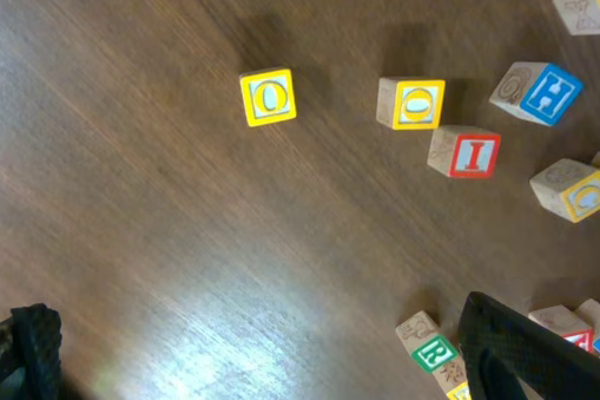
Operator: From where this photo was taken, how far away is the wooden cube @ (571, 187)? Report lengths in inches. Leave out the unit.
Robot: 10.3
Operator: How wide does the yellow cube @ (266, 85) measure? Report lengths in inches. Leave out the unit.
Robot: 1.2
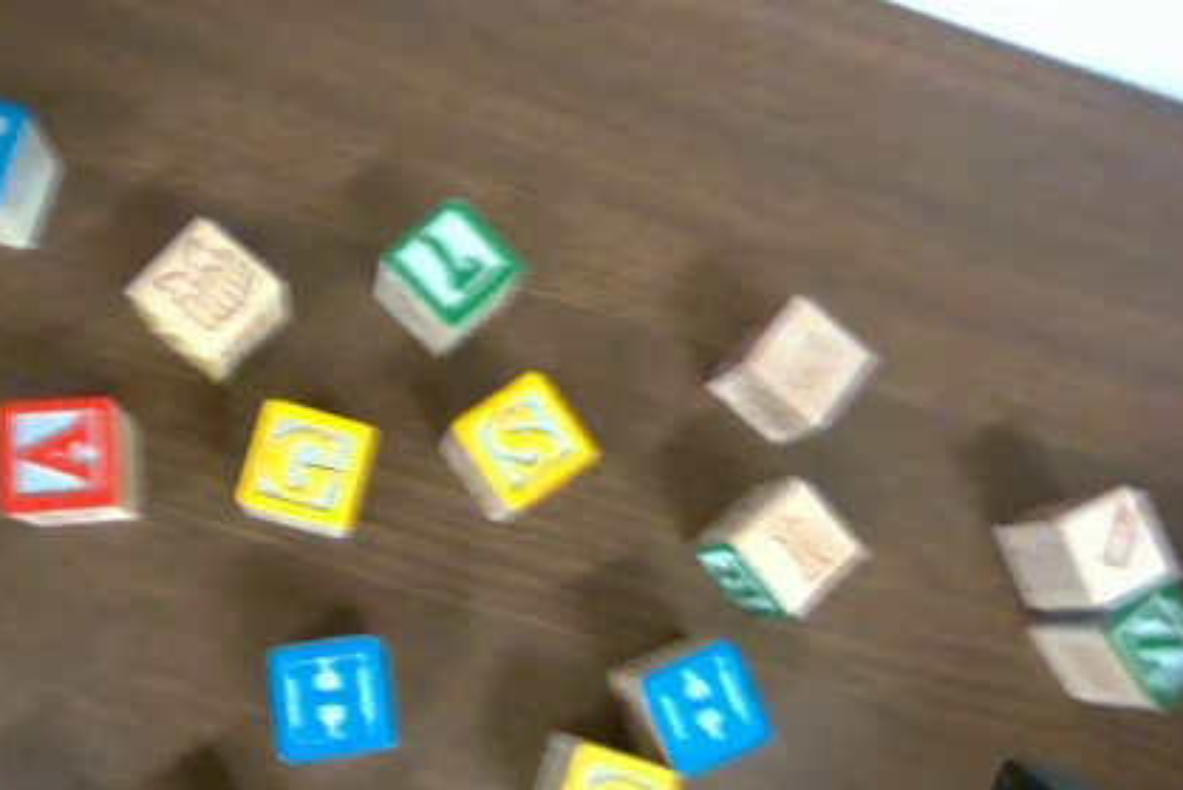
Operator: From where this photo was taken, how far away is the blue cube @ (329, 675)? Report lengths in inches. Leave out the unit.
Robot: 9.8
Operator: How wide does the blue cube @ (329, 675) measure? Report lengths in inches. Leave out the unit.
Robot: 1.2
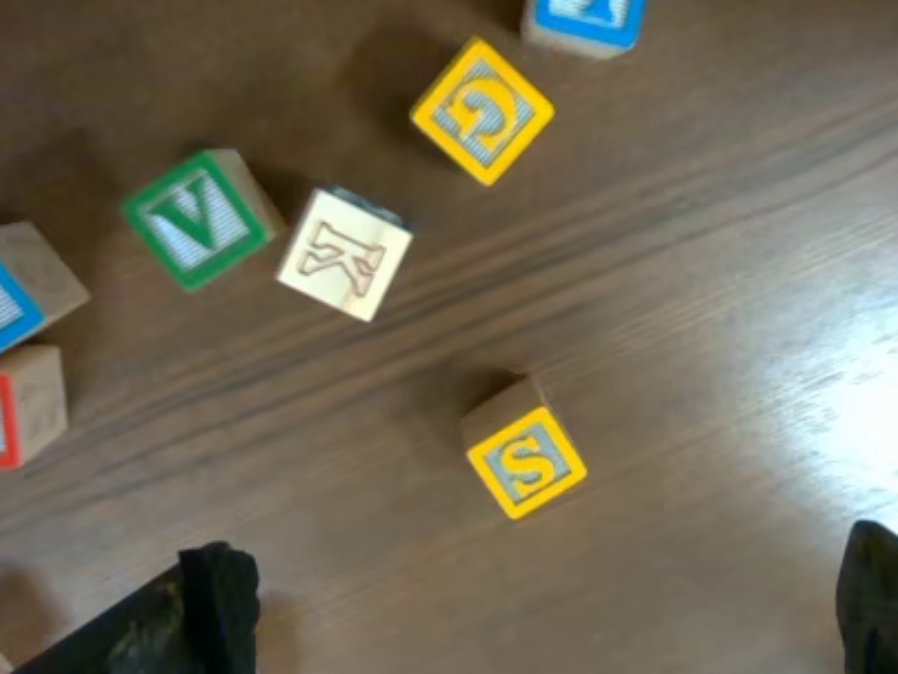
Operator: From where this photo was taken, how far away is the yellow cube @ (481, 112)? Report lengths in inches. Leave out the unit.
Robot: 8.0
